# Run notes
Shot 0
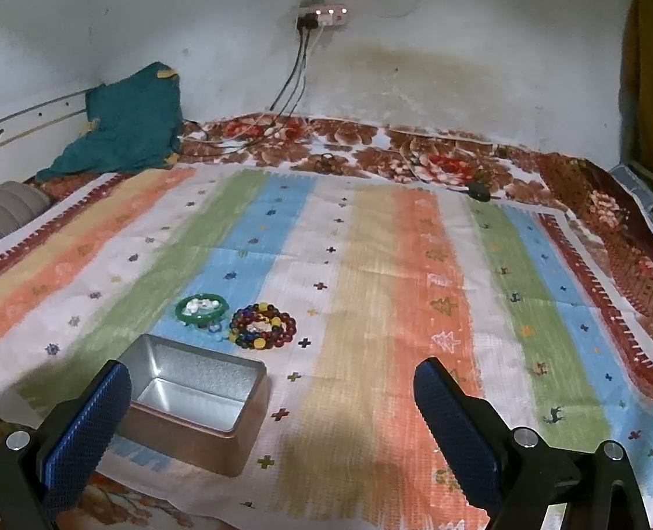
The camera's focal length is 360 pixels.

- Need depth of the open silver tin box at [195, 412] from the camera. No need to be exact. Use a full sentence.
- From the look of it, the open silver tin box at [195, 412] is 0.33 m from the camera.
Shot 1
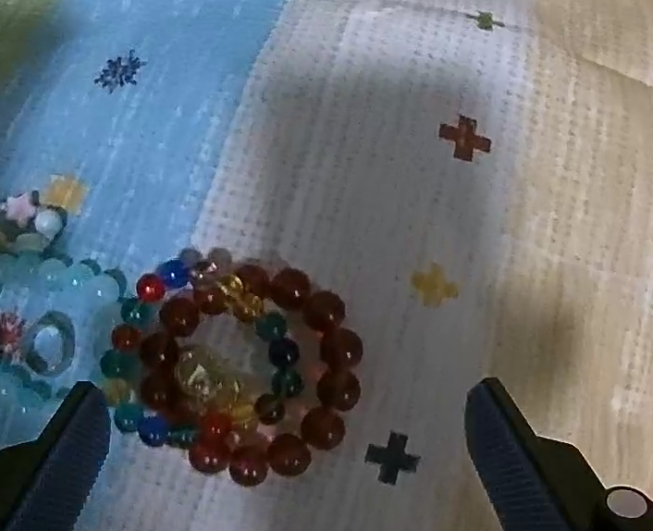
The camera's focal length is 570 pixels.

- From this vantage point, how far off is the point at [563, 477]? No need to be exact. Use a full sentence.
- The point at [563, 477] sits 0.09 m from the camera.
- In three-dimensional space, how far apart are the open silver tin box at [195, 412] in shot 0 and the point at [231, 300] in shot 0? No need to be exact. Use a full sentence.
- A straight line from the open silver tin box at [195, 412] in shot 0 to the point at [231, 300] in shot 0 would be 0.20 m long.
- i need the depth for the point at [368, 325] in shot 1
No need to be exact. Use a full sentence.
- The depth of the point at [368, 325] in shot 1 is 0.18 m.
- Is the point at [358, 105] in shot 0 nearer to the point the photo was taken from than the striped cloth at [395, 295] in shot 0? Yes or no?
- No
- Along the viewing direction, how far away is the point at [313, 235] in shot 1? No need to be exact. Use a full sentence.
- The estimated depth of the point at [313, 235] in shot 1 from the camera is 0.19 m.
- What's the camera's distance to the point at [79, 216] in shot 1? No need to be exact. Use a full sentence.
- The camera sees the point at [79, 216] in shot 1 at a depth of 0.20 m.
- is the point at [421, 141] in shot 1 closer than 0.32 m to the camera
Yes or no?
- Yes
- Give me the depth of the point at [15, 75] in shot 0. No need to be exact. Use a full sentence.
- The range from the camera to the point at [15, 75] in shot 0 is 0.75 m.
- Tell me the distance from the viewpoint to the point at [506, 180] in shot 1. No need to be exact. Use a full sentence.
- The depth of the point at [506, 180] in shot 1 is 0.20 m.
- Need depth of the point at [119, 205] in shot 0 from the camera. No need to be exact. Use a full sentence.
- Seen from the camera, the point at [119, 205] in shot 0 lies at a depth of 0.73 m.
